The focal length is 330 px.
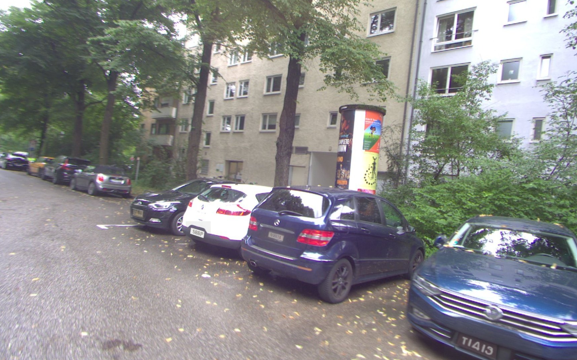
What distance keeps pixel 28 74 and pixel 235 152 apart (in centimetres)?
1524

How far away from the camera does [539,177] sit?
7.31 m

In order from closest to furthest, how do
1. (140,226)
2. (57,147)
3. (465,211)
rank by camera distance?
(465,211), (140,226), (57,147)

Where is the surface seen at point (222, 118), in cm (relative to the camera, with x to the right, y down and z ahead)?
(-568, -512, 2883)

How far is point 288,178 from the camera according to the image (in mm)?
12210

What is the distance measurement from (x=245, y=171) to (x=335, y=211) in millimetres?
22028

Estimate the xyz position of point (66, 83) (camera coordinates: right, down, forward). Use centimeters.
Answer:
(-1720, -723, 2616)

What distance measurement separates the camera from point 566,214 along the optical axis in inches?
254

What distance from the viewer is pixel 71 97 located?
26.3 meters

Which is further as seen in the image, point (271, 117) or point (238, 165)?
point (238, 165)

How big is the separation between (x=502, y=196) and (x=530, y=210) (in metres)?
0.60

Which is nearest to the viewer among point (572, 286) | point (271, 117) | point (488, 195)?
point (572, 286)

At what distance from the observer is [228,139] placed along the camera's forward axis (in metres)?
28.0

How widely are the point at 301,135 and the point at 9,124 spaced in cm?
3171

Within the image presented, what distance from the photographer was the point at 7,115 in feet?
106

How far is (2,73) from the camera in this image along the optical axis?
80.6 ft

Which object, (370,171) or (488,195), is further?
(370,171)

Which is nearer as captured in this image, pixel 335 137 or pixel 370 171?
pixel 370 171

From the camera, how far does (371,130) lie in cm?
1012

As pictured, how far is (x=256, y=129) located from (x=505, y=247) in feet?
72.0

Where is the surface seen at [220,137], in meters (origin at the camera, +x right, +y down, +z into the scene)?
(-5.90, -3.51, 28.81)

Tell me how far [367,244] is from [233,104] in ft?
81.3

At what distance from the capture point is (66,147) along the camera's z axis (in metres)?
31.8
